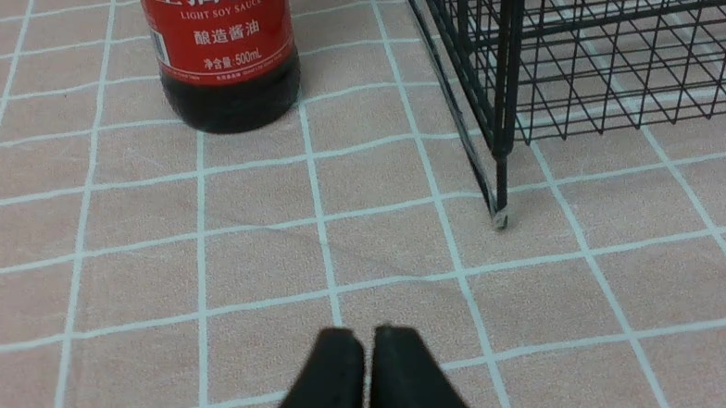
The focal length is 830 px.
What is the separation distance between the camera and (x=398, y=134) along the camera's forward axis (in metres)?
0.376

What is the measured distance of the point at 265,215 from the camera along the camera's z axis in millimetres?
343

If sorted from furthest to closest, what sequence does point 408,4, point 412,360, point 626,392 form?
point 408,4 → point 626,392 → point 412,360

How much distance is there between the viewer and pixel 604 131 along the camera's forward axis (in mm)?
362

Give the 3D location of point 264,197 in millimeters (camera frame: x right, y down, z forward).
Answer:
(-42, -3, 352)

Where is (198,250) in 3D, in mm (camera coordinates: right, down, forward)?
(-65, 18, 331)

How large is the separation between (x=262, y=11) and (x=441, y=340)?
15.7 cm

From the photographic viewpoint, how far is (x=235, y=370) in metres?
0.287

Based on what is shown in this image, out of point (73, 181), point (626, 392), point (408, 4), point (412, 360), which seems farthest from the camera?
point (408, 4)

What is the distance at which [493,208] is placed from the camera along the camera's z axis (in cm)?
32.8

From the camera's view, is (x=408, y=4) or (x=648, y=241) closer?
(x=648, y=241)

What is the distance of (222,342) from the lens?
296 mm

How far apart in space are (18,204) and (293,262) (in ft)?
0.425

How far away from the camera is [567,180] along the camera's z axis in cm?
34.4

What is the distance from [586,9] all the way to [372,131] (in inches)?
5.39

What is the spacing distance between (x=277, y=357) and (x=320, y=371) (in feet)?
0.637

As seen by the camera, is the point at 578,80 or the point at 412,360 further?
the point at 578,80

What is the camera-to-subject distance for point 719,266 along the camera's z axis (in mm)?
306

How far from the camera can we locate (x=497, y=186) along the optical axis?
1.035 ft

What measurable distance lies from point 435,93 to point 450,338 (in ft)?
0.479

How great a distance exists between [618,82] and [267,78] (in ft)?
0.529

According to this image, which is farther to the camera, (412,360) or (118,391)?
(118,391)

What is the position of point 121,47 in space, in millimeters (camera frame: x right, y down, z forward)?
(-131, -85, 449)
